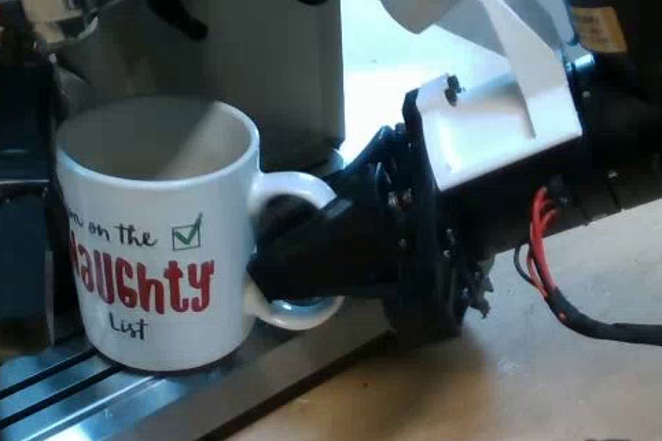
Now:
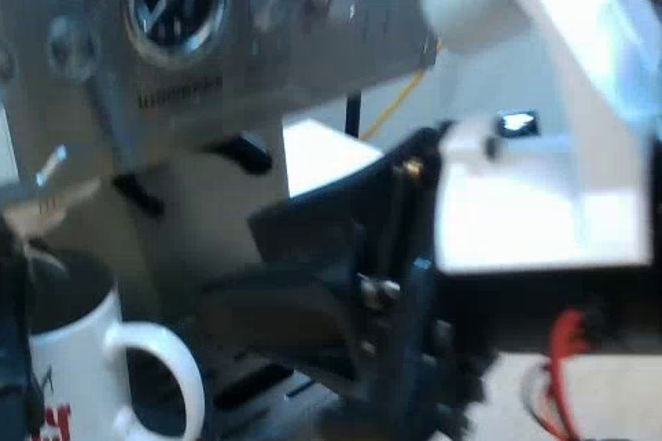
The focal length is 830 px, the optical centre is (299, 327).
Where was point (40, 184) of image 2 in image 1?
out of view
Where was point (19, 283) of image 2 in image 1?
[43, 85]
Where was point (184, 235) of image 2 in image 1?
[225, 78]
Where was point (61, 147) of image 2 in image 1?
out of view
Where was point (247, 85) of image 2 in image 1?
out of view
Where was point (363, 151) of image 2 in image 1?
hidden
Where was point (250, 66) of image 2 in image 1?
out of view
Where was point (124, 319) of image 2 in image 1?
hidden
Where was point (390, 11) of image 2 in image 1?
out of view
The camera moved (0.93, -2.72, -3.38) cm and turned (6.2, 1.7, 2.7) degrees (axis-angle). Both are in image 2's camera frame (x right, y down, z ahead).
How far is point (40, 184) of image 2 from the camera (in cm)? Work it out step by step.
Same point in image 1: out of view, so can't triangulate
Depth by eye ~ 28.8 cm
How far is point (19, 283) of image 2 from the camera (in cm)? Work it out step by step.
Same point in image 1: (43, 85)
Lens distortion: small
With the camera's turn undone = (43, 85) rotated by (-6.2, -1.7, -2.7) degrees = (13, 191)
Shift in y = 191 - 283 = -92 px
Pixels from centre = 191 - 327 = -136 px
Depth = (focal length * move down - pixels from centre * move ahead) / shift = (830 * (-2.72) - (-136) * (-3.38)) / (-92) = (-2257.6 - 459.68) / (-92) = -2717.28 / (-92) = 29.5 cm
